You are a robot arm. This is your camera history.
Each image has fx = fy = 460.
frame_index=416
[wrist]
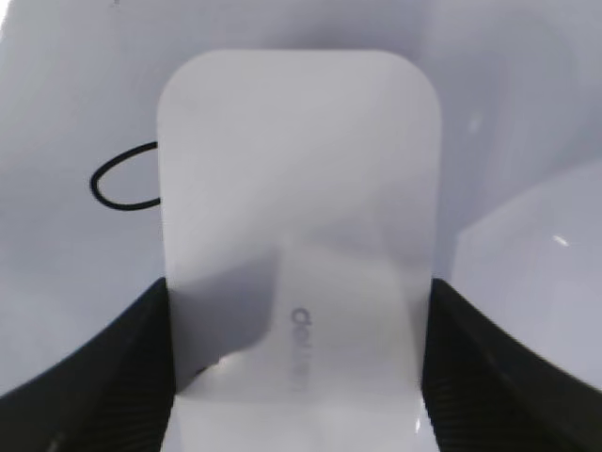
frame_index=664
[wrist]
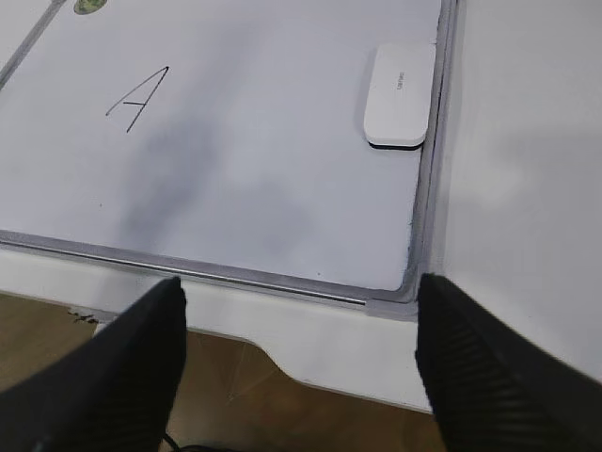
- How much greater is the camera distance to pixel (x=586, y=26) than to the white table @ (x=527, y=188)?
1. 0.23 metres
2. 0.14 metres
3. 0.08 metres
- 3
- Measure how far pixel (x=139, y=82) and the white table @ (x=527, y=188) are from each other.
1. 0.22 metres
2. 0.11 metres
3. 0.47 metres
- 3
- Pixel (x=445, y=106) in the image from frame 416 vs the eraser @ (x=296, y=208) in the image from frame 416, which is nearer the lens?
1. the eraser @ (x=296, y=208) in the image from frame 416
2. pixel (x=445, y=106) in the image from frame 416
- 1
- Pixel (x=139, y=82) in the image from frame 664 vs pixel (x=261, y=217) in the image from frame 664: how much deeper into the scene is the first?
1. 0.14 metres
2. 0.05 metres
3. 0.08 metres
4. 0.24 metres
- 1
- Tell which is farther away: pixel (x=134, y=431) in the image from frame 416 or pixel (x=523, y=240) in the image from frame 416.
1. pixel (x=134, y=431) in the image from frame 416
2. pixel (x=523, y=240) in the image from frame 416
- 2
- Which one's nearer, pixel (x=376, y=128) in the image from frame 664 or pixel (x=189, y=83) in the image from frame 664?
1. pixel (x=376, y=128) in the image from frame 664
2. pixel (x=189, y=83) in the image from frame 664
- 1
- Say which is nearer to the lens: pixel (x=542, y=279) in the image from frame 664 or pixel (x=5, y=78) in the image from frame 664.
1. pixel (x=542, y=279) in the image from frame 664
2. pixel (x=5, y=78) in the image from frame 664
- 1
